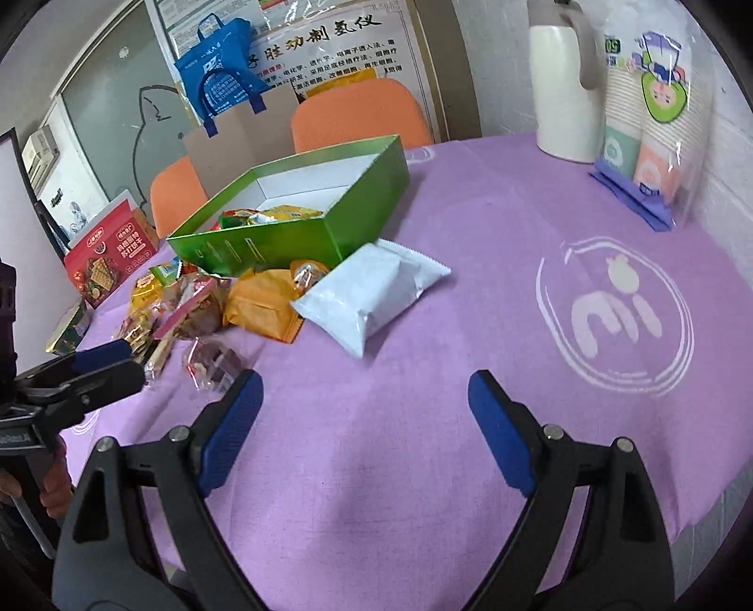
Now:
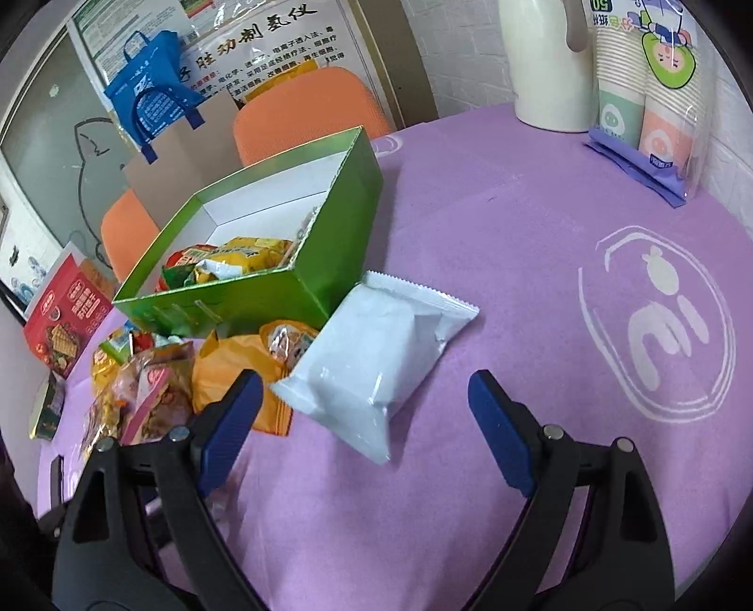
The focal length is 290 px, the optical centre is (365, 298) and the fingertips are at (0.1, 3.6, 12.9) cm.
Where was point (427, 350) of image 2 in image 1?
[405, 289]
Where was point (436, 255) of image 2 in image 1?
[433, 237]
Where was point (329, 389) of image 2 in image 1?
[329, 304]
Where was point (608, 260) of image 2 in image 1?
[568, 256]
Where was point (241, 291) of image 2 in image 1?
[282, 236]
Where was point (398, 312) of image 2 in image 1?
[390, 260]
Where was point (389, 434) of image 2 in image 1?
[365, 338]
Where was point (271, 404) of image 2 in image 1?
[286, 318]
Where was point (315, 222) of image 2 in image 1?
[343, 196]
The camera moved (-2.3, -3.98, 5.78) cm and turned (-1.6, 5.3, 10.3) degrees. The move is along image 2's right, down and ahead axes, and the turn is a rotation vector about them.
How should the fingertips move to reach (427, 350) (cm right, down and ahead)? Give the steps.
In image 1: (405, 289)
Lens distortion: small
Without the rotation = (405, 289) rotated by (1.6, -5.3, -10.3) degrees = (375, 276)
Disparity in y = 276 - 350 = -74 px
Pixels from centre = 276 - 298 = -22 px
Depth = (focal length * move down - pixels from centre * move ahead) / disparity = (290 * (-3.98) - (-22) * 5.78) / (-74) = (-1154.2 - (-127.16)) / (-74) = -1027.04 / (-74) = 13.9 cm
Right of the camera = (x - centre x) * depth / focal length = (427 - 365) * 13.9 / 290 = 3.0 cm
Down from the camera = (y - centre y) * depth / focal length = (350 - 298) * 13.9 / 290 = 2.5 cm
From the fingertips = (right, down, depth) - fingertips = (3.0, 2.5, 13.9) - (0.1, 3.6, 12.9) = (2.9, -1.1, 1.0) cm
Would closing now pinch that exact spot? maybe
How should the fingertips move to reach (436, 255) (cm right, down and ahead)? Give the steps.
In image 1: (433, 237)
Lens distortion: small
Without the rotation = (433, 237) rotated by (1.6, -5.3, -10.3) degrees = (393, 221)
Disparity in x = 393 - 436 = -43 px
Pixels from centre = 393 - 365 = 28 px
Depth = (focal length * move right - pixels from centre * move ahead) / disparity = (290 * (-2.3) - 28 * 5.78) / (-43) = (-667 - 161.84) / (-43) = -828.84 / (-43) = 19.3 cm
Right of the camera = (x - centre x) * depth / focal length = (436 - 365) * 19.3 / 290 = 4.7 cm
Down from the camera = (y - centre y) * depth / focal length = (255 - 298) * 19.3 / 290 = -2.9 cm
From the fingertips = (right, down, depth) - fingertips = (4.7, -2.9, 19.3) - (0.1, 3.6, 12.9) = (4.6, -6.5, 6.4) cm
Would closing now pinch that exact spot? no
